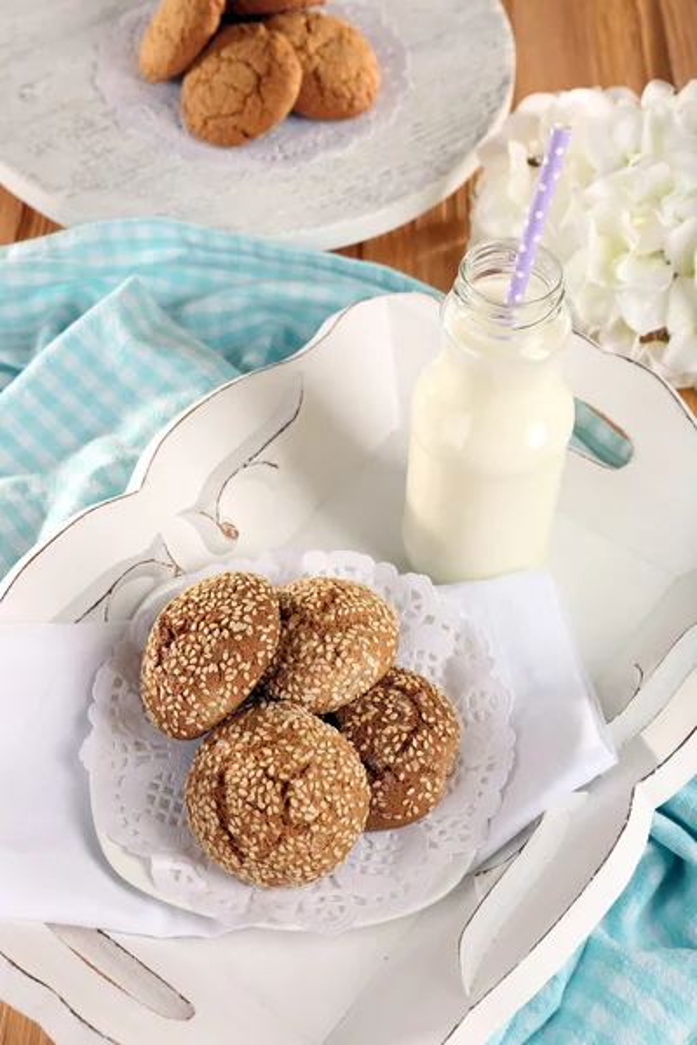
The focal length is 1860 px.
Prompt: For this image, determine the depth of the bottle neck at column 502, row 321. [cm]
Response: 71.1 centimetres

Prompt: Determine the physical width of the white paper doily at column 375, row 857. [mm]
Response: 164 millimetres

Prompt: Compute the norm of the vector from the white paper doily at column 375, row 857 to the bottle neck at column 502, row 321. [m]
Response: 0.211 metres

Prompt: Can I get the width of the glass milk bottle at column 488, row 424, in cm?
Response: 6.4 centimetres

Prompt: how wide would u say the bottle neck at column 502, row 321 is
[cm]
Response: 5.2 centimetres

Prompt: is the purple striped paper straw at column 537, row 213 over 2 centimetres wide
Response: no

